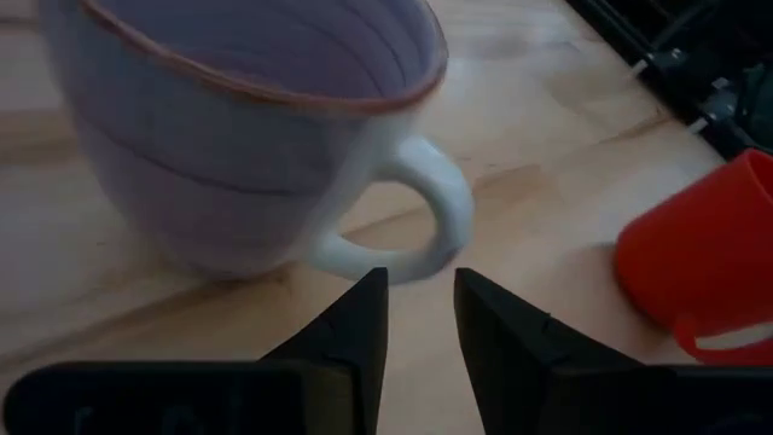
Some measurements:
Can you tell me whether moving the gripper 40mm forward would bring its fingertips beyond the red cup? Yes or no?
No.
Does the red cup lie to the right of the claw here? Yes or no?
Yes.
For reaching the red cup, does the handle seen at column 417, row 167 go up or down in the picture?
down
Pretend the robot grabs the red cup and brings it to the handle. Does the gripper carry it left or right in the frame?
left
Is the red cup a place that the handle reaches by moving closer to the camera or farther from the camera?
farther
